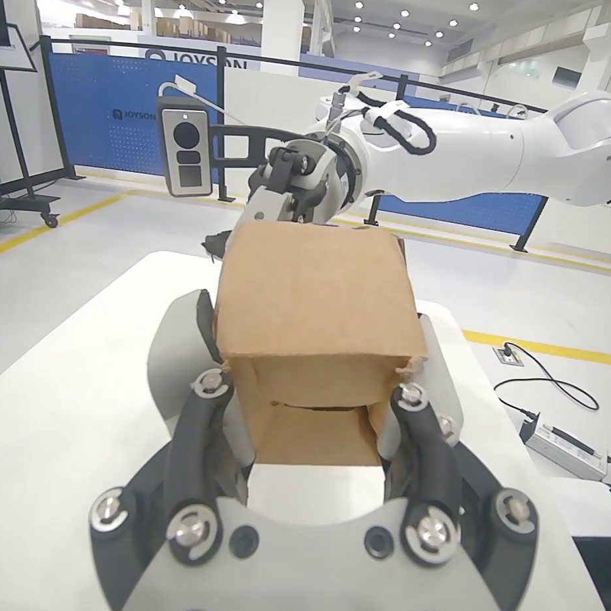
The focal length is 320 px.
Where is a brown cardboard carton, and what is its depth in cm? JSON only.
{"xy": [318, 329], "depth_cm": 9.8}
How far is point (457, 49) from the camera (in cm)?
499.1
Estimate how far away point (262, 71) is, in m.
2.403
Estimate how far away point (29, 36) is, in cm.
217.4
